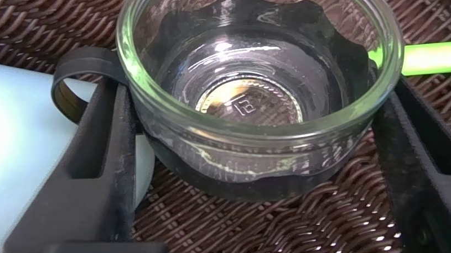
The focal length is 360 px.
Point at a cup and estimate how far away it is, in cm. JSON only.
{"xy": [253, 24], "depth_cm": 11.7}
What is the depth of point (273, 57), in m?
0.117
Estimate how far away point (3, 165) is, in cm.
11.0
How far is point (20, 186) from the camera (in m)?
0.115
